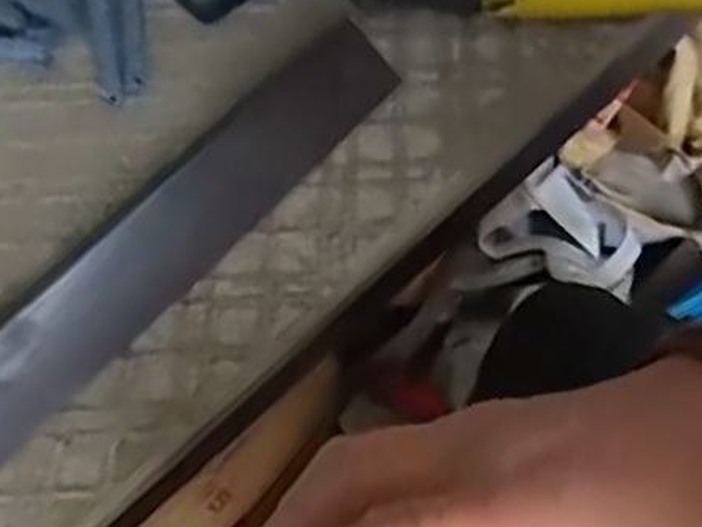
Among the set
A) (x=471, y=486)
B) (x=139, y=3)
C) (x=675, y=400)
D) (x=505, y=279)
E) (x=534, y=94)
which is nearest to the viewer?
(x=471, y=486)

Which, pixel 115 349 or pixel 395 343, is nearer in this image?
pixel 115 349

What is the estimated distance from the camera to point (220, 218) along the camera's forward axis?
13.93 inches

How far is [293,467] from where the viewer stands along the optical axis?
99.4 cm

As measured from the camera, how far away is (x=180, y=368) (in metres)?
0.334

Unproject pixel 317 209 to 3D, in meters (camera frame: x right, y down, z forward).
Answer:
(-0.013, -0.022, 0.359)

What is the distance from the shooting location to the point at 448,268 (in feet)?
3.172

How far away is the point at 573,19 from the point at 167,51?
0.599 ft

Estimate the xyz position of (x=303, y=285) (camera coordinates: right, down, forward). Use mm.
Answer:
(-18, 8, 345)

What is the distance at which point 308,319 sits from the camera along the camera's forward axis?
34.0cm

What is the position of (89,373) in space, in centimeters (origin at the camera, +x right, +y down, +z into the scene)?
(-9.5, 4.0, 33.9)

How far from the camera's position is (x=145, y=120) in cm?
38.7

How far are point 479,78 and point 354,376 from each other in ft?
2.252

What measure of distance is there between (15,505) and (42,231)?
10.9 centimetres

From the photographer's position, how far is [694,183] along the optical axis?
0.927 m

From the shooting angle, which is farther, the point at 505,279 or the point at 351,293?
the point at 505,279

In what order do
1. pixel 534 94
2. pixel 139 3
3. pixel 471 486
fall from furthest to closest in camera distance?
pixel 139 3 > pixel 534 94 > pixel 471 486

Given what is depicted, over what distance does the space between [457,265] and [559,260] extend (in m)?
0.111

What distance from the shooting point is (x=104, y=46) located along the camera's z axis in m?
0.399

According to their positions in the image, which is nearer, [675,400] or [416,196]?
[675,400]

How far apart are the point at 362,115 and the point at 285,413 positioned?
2.131 ft

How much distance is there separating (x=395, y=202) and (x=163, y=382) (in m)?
0.112

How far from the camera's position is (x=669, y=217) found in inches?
38.46
